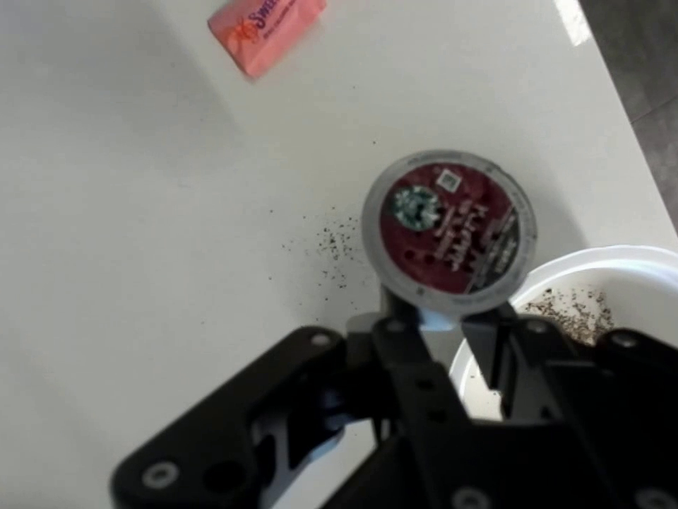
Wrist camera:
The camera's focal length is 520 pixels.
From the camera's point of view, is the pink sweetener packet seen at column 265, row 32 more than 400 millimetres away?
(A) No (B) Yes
A
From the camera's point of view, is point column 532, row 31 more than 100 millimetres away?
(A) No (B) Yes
B
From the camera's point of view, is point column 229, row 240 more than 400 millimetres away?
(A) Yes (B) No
B
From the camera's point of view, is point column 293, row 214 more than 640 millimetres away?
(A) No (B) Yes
A
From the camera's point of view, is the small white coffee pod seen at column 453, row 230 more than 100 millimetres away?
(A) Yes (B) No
A
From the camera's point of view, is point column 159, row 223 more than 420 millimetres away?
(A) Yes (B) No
B
